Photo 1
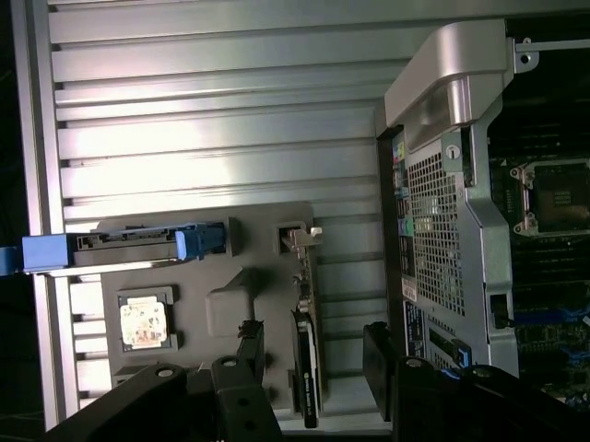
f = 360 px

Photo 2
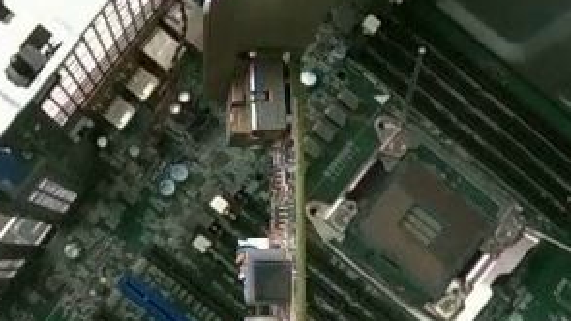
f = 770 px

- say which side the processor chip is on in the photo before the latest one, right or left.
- Left.
